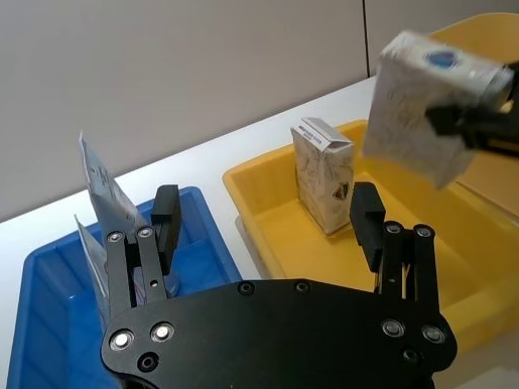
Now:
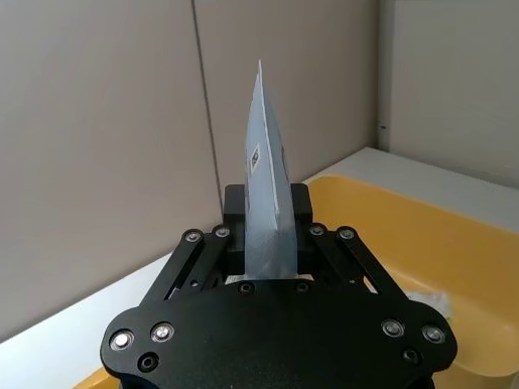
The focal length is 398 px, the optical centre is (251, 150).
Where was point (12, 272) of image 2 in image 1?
[184, 96]
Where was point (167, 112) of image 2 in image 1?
out of view
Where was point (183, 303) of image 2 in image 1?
on the gripper
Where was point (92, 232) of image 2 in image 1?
[245, 70]
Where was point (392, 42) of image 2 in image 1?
out of view
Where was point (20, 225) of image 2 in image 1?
[188, 55]
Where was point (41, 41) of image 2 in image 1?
out of view
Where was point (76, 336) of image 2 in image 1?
[233, 155]
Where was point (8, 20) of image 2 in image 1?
out of view
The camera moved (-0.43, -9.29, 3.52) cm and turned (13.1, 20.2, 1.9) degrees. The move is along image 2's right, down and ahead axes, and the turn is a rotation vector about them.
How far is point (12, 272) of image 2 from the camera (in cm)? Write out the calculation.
Same point in image 1: (184, 96)
Lens distortion: small
With the camera's turn undone = (184, 96) rotated by (-13.1, -20.2, -1.9) degrees = (23, 192)
Shift in y = 192 - 272 = -80 px
Pixels from centre = 192 - 150 = 42 px
Depth = (focal length * move down - pixels from centre * move ahead) / shift = (398 * (-9.29) - 42 * 3.52) / (-80) = (-3697.42 - 147.84) / (-80) = -3845.26 / (-80) = 48.1 cm
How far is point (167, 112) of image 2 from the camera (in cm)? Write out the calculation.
Same point in image 1: out of view, so can't triangulate
Depth by eye ≈ 58.0 cm
